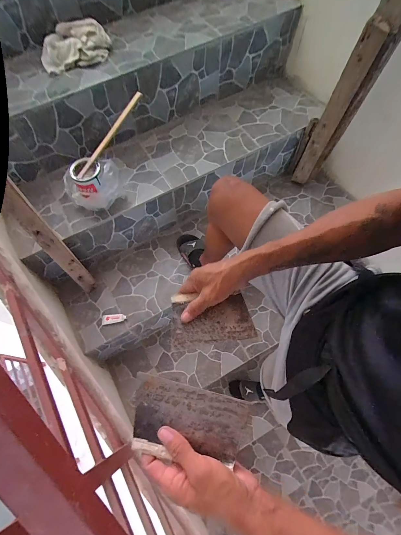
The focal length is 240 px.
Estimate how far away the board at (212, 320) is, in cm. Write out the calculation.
Opposite edges: (171, 323), (249, 312)
True size ≈ 13.0 cm
Size in the image = √((249 - 171)² + (323 - 312)²) = 79 px
Distance from the camera = focal length × true size / size in the image = 240 × 13.0 / 79 = 39.5 cm
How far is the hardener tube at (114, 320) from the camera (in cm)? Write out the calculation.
Opposite edges: (101, 320), (126, 317)
True size ≈ 9.8 cm
Size in the image = √((126 - 101)² + (320 - 317)²) = 25 px
Distance from the camera = focal length × true size / size in the image = 240 × 9.8 / 25 = 94.1 cm
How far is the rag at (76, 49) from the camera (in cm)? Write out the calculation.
Opposite edges: (40, 58), (111, 40)
True size ≈ 23.3 cm
Size in the image = √((111 - 40)² + (58 - 40)²) = 73 px
Distance from the camera = focal length × true size / size in the image = 240 × 23.3 / 73 = 76.6 cm
